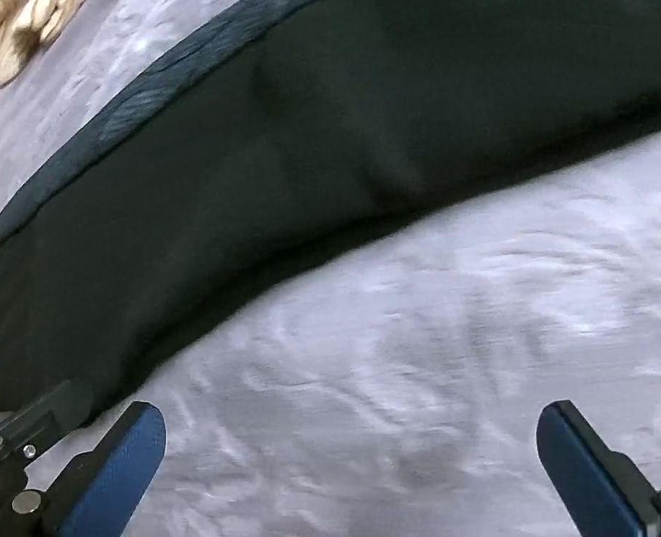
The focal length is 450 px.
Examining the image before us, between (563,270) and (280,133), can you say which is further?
(280,133)

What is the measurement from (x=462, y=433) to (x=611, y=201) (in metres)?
0.098

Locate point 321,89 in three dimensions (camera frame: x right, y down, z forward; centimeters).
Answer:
(-0.5, -8.1, 19.0)

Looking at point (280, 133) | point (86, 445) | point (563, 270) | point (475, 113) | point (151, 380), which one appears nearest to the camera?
point (563, 270)

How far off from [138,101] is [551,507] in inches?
12.49

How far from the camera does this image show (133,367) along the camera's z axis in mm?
251

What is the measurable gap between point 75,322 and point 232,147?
0.600 ft

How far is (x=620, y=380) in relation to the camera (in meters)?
0.118

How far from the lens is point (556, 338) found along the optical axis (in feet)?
0.422

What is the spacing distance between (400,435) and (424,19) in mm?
180

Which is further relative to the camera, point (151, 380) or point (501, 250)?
point (151, 380)

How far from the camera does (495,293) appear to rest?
14.0 centimetres

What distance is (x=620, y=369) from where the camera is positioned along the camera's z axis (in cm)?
11.8

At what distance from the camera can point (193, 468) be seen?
22.7cm

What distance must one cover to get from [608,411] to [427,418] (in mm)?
66

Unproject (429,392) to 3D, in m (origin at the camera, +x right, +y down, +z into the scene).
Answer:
(0.035, 0.044, 0.152)

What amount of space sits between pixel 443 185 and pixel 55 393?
16.4cm

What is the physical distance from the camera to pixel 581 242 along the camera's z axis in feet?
0.427

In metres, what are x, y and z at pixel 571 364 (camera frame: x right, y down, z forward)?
(0.078, 0.031, 0.126)

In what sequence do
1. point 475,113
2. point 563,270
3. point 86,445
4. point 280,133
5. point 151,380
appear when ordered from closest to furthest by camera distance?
1. point 563,270
2. point 475,113
3. point 280,133
4. point 151,380
5. point 86,445

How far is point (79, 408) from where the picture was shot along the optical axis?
0.151 meters

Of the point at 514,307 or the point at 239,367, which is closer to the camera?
the point at 514,307

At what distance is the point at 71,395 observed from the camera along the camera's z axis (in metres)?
0.147
